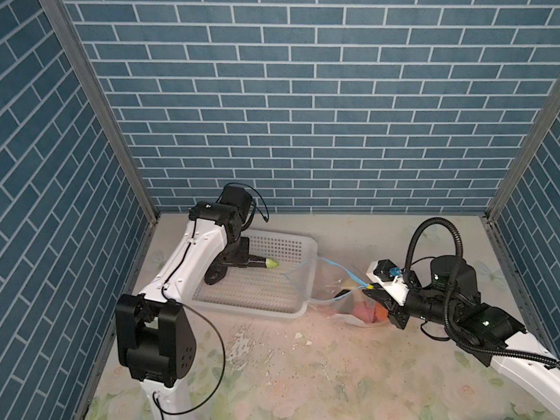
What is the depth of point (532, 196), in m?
1.069
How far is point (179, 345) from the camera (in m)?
0.499
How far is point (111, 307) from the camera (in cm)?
102.9
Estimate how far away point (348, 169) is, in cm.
112.6
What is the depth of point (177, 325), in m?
0.488
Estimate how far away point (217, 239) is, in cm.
61.2
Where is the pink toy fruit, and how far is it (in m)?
(366, 310), 0.793 m
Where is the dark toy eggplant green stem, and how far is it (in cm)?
(252, 261), 106.0 cm
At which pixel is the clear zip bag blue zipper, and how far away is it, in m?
(329, 289), 0.985 m
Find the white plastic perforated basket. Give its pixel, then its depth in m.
(273, 292), 0.545 m
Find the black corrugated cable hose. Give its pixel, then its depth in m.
(531, 356), 0.504 m
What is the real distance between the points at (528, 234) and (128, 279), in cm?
124.1
